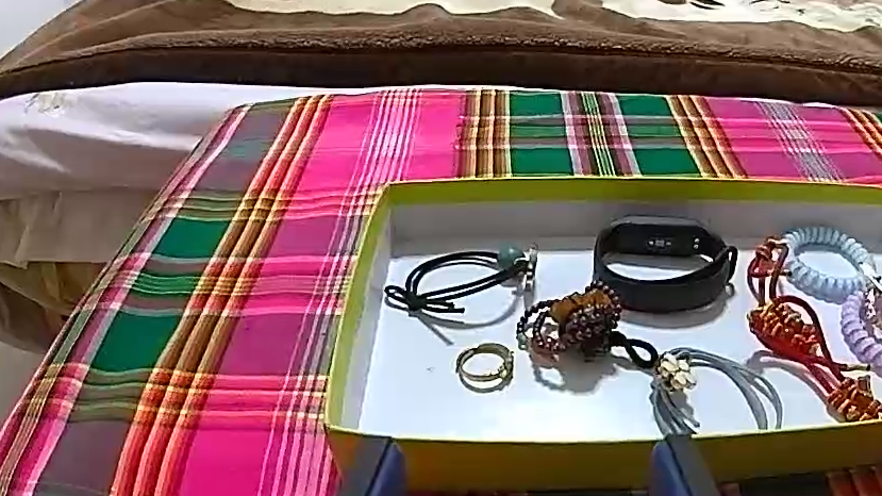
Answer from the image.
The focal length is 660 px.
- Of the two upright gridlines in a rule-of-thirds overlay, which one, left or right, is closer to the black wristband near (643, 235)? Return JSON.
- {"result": "right"}
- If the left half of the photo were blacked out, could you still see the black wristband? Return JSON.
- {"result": "yes"}
